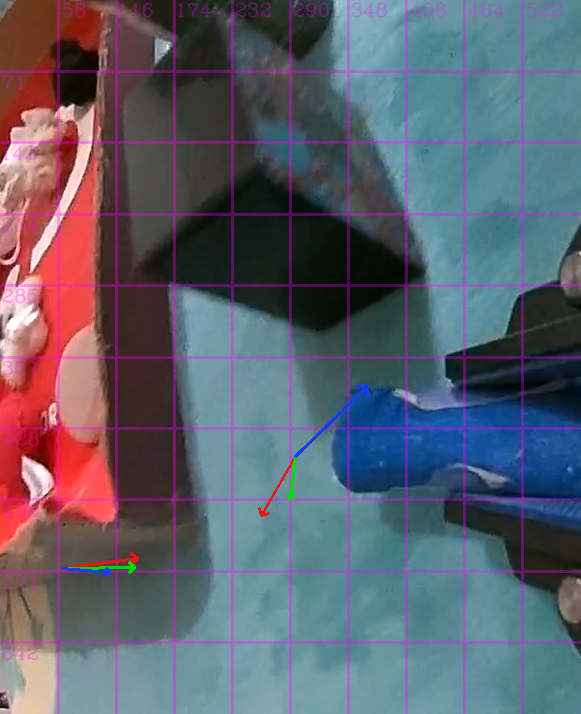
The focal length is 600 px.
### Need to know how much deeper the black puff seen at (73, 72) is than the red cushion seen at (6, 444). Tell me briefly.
About 1.9 in further away.

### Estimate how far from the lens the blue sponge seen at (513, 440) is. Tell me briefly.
Close to 4.1 in.

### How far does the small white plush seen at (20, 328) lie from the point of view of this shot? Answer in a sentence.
Its depth is about 11.9 in.

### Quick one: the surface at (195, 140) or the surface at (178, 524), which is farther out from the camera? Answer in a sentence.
My answer is the surface at (178, 524).

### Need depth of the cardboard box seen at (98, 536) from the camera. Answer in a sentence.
It's about 6.9 in away.

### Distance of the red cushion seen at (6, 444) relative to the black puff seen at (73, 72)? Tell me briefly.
Close to 9.0 in.

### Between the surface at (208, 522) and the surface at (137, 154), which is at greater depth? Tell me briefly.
Probably the surface at (208, 522).

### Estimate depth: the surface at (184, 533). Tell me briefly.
Close to 7.9 in.

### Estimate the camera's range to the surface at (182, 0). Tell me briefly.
Estimated at 7.0 in.

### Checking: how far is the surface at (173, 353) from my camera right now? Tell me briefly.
8.9 in from the camera.

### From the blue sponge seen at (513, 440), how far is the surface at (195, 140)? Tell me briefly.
Looks like 3.6 in.

